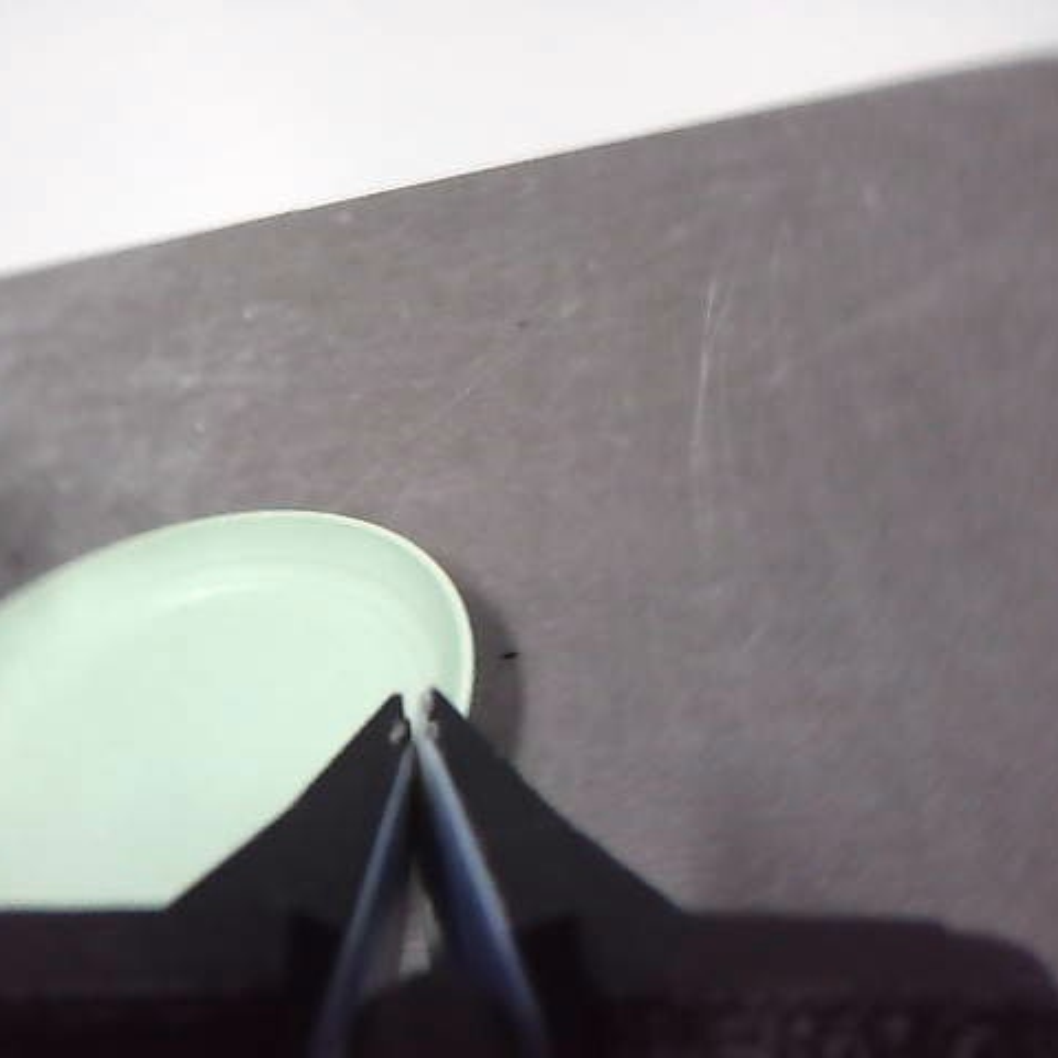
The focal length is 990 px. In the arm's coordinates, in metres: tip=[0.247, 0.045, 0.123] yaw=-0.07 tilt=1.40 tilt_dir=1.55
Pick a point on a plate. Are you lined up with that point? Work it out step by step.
Plate: at (135, 728)
Spot straight below the gripper: below the picture
Offset right in the picture ≈ -0.119 m
Offset up in the picture ≈ 0.140 m
Picture right, in the arm's axes = (cos(yaw), sin(yaw)) = (cos(-0.07), sin(-0.07)) = (0.998, -0.070)
Picture up, in the arm's axes = (-sin(yaw), cos(yaw)) = (0.070, 0.998)
Move = offset right × picture right + offset up × picture up = -0.119 × (0.998, -0.070) + 0.140 × (0.070, 0.998) = (-0.109, 0.148) m
New position = tip + move = (0.247, 0.045) + (-0.109, 0.148) = (0.138, 0.193) m
Length of the move = √((-0.109)² + 0.148²) = 0.184 m
Lined up (within 0.02 m)? 0.184 ≥ 0.02, so no
